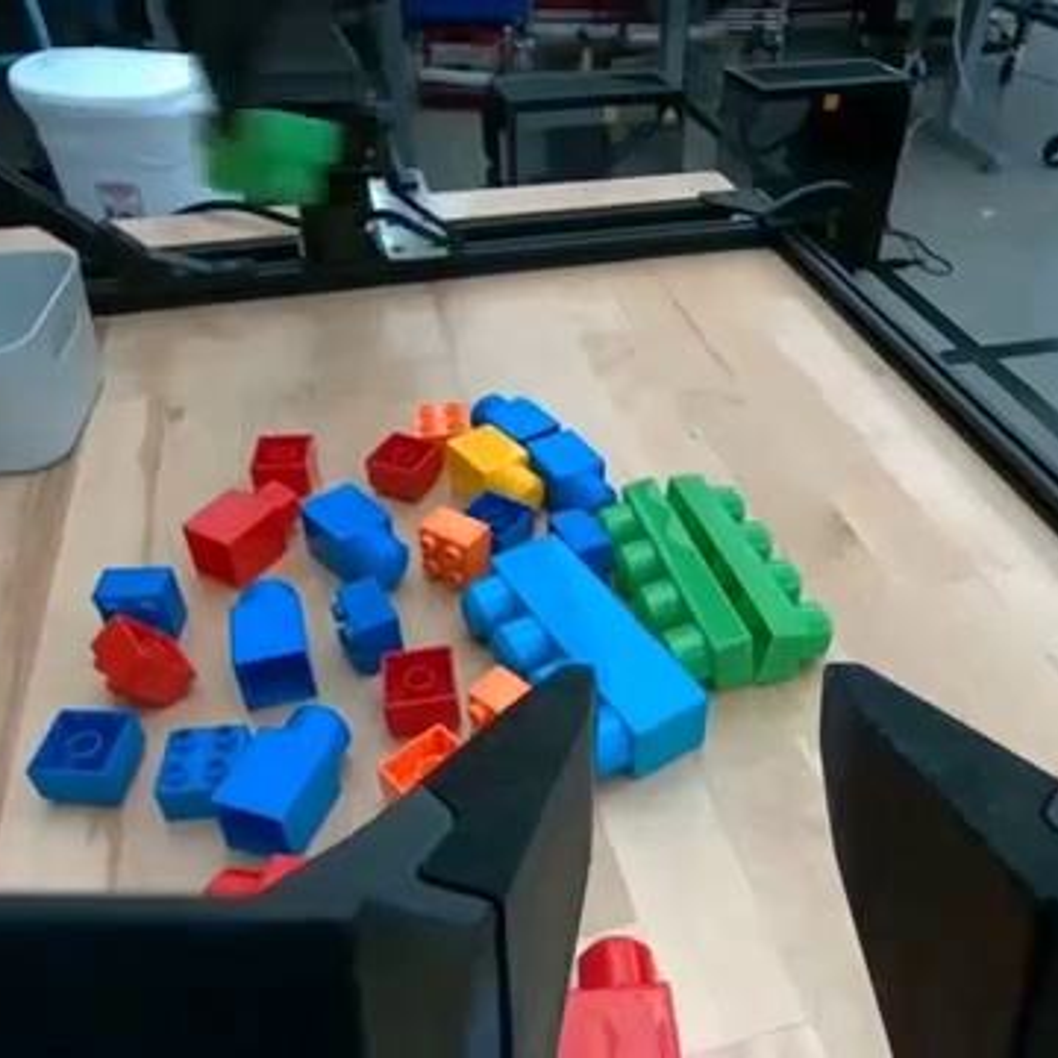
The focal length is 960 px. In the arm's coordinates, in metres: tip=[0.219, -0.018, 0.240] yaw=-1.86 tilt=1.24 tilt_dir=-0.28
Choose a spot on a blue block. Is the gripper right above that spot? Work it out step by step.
Blue block: pixel (86, 762)
Spot straight below the gripper: below the picture
Offset right in the picture ≈ -0.231 m
Offset up in the picture ≈ 0.162 m
Picture right, in the arm's axes = (cos(yaw), sin(yaw)) = (cos(-1.86), sin(-1.86)) = (-0.285, -0.958)
Picture up, in the arm's axes = (-sin(yaw), cos(yaw)) = (0.958, -0.285)
Move = offset right × picture right + offset up × picture up = -0.231 × (-0.285, -0.958) + 0.162 × (0.958, -0.285) = (0.221, 0.175) m
Goal = tip + move = (0.219, -0.018) + (0.221, 0.175) = (0.440, 0.157) m
Length of the move = √(0.221² + 0.175²) = 0.282 m
Lined up (within 0.02 m)? 0.282 ≥ 0.02, so no
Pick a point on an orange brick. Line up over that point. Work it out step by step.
Orange brick: pixel (456, 542)
Spot straight below the gripper: below the picture
Offset right in the picture ≈ -0.097 m
Offset up in the picture ≈ 0.290 m
Picture right, in the arm's axes = (cos(yaw), sin(yaw)) = (cos(-1.86), sin(-1.86)) = (-0.285, -0.958)
Picture up, in the arm's axes = (-sin(yaw), cos(yaw)) = (0.958, -0.285)
Move = offset right × picture right + offset up × picture up = -0.097 × (-0.285, -0.958) + 0.290 × (0.958, -0.285) = (0.305, 0.010) m
Goal = tip + move = (0.219, -0.018) + (0.305, 0.010) = (0.524, -0.008) m
Length of the move = √(0.305² + 0.010²) = 0.305 m
Lined up before the move (within 0.02 m)? 0.305 ≥ 0.02, so no
